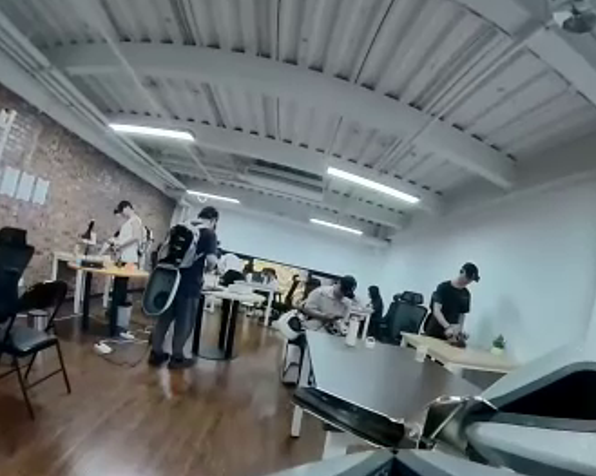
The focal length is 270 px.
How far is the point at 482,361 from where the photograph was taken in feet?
5.42

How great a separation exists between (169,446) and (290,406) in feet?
3.63

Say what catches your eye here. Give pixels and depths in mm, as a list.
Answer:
- clip (357, 415): 121 mm

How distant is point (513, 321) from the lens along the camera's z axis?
2.07m

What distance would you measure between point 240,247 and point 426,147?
4.33m

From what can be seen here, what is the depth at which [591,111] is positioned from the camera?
4.767 feet

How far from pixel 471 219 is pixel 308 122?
260.2 centimetres

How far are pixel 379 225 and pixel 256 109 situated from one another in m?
3.27

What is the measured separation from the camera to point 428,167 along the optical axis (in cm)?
383.0

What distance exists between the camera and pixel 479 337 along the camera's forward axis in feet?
8.21

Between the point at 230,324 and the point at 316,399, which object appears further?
the point at 230,324

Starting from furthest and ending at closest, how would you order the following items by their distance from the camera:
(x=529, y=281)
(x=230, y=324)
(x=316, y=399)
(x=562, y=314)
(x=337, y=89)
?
(x=230, y=324)
(x=337, y=89)
(x=529, y=281)
(x=562, y=314)
(x=316, y=399)

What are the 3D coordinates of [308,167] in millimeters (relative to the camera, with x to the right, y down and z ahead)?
(146, -1112, 4517)

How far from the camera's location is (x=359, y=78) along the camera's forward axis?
8.630 ft

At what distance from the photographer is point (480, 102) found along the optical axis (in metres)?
2.19

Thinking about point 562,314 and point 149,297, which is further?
point 149,297

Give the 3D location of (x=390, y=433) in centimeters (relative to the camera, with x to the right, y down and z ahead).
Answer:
(4.2, 10.0, 11.1)

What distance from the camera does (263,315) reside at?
6283 millimetres
